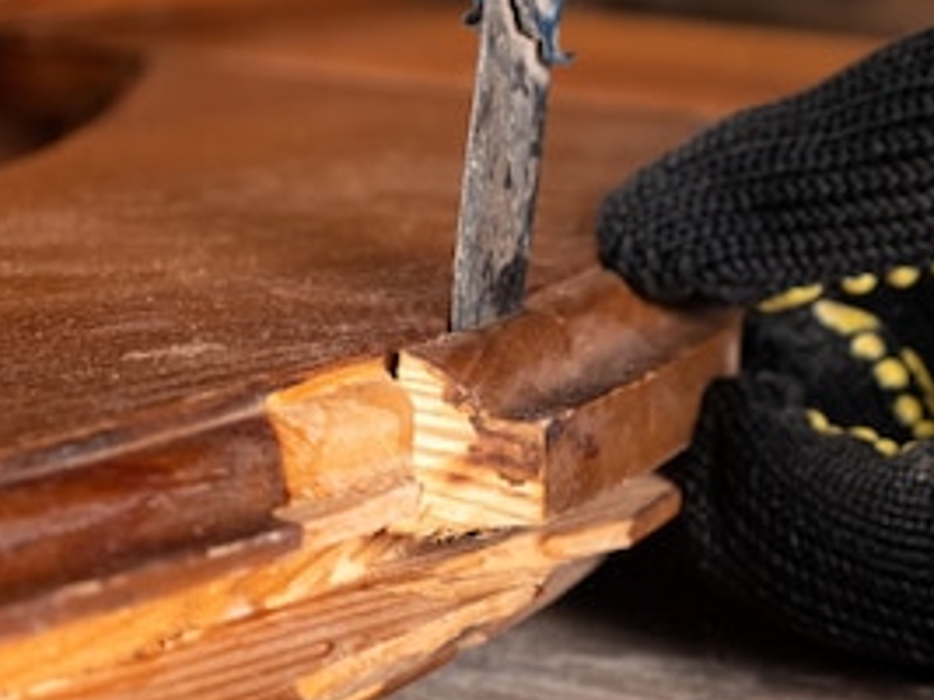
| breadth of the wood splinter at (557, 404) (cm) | 2.5 |
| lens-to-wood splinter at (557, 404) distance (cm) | 58.7 |
